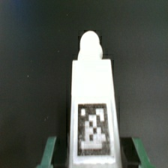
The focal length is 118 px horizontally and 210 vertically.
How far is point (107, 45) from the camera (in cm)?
14.0
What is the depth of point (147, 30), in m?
0.148
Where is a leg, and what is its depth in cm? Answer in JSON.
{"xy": [93, 86], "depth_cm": 7.3}
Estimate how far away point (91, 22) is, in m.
0.155
